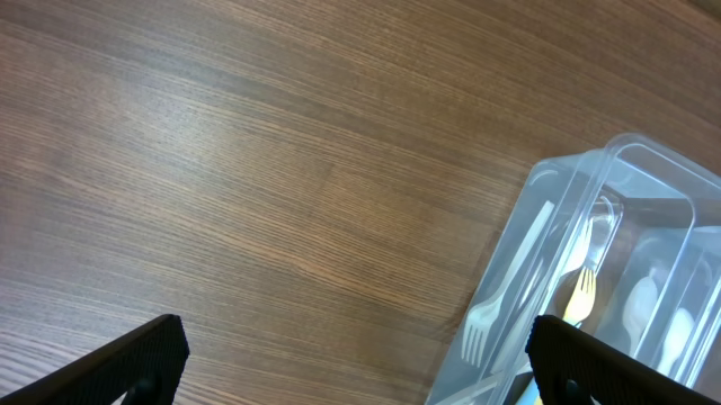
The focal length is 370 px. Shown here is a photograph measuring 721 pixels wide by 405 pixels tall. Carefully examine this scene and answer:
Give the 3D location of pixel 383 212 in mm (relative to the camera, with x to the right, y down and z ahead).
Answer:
(19, 7, 326)

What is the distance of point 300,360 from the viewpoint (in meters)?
0.325

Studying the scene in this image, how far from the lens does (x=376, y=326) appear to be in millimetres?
333

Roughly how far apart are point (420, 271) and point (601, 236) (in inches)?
7.26

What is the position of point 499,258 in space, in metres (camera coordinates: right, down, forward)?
(0.131, 0.052, 0.345)

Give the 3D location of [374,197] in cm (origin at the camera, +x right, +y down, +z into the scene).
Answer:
(1.1, -0.5, 32.4)

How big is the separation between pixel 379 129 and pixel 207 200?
0.515 feet

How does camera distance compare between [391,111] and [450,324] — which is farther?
[450,324]

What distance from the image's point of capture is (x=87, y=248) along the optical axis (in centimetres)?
29.2

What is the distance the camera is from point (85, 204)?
0.950 ft

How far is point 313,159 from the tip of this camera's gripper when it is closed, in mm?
234

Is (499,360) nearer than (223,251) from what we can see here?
No

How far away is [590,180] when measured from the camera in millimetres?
250

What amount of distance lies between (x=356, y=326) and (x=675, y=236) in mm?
332

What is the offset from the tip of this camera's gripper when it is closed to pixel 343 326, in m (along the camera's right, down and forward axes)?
(-0.016, 0.077, 0.233)

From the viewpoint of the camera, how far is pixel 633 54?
1.153 ft

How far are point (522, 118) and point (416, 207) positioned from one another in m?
0.130

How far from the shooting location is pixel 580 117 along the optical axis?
0.348 meters

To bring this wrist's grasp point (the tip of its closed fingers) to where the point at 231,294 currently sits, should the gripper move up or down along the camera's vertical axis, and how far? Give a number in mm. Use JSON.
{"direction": "down", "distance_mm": 44}

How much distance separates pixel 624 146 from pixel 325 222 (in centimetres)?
23.0

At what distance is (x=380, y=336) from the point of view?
33.4cm

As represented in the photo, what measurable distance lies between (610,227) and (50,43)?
0.512 metres

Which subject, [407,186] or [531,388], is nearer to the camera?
[407,186]

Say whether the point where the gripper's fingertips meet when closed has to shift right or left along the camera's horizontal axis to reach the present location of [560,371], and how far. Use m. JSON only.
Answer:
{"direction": "right", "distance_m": 0.046}

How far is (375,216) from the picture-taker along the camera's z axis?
325 millimetres
